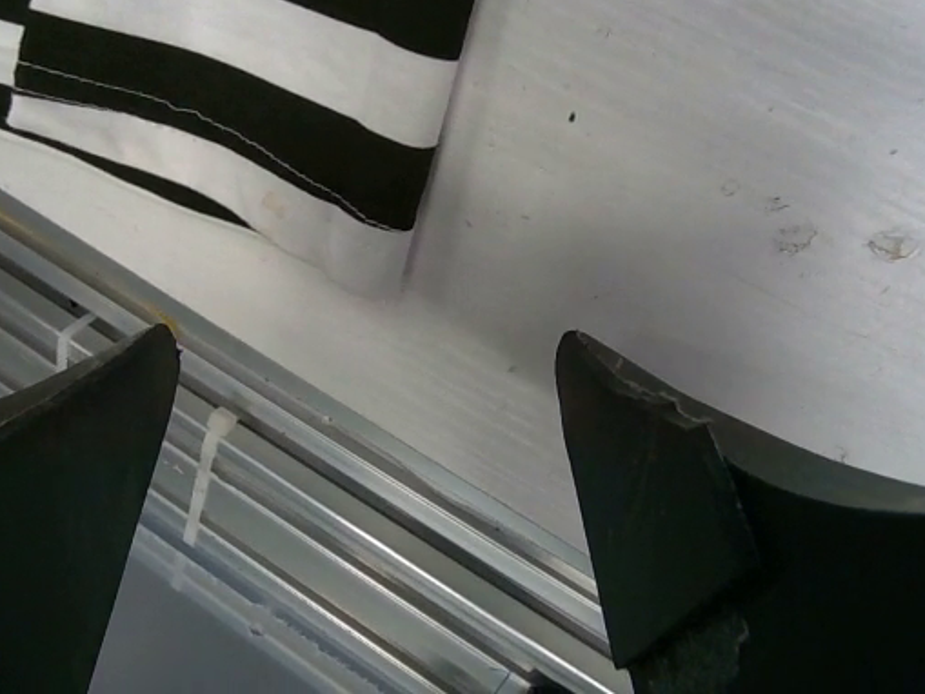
> How far must the end effector move forward until its tips are level with the striped fabric at <209, 8>, in metres?
Around 0.074 metres
> How far does the striped fabric at <209, 8> sit to either side of the jaws, in metres?
Left 0.039 metres
